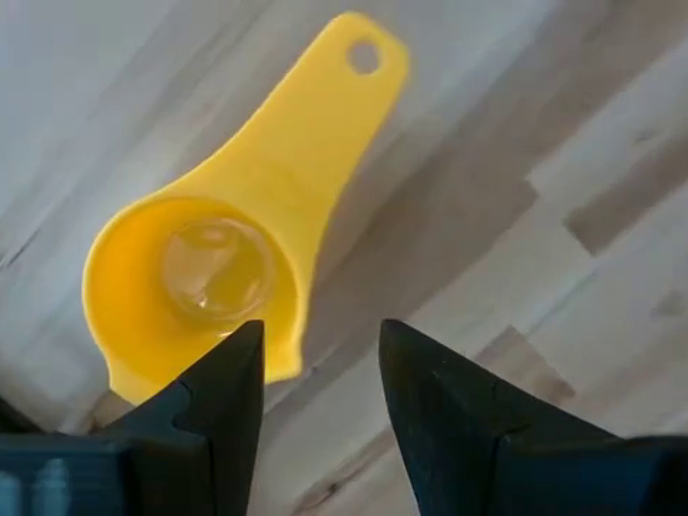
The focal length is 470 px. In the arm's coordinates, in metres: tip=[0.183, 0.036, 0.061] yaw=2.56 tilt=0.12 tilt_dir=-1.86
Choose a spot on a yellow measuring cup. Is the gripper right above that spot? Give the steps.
Yellow measuring cup: pixel (199, 275)
Where the gripper would land: (318, 266)
Error right in the image ≈ -0.046 m
Error up in the image ≈ -0.004 m
Image right, in the arm's axes = (cos(yaw), sin(yaw)) = (cos(2.56), sin(2.56)) = (-0.836, 0.549)
Image up, in the arm's axes = (-sin(yaw), cos(yaw)) = (-0.549, -0.836)
Move = error right * image right + error up * image up = -0.046 * (-0.836, 0.549) + (-0.004) * (-0.549, -0.836) = (0.041, -0.022) m
Target = tip + move = (0.183, 0.036) + (0.041, -0.022) = (0.224, 0.014) m
Length of the move = sqrt(0.041^2 + (-0.022)^2) = 0.047 m
Lined up (within 0.02 m)? 0.047 >= 0.02, so no
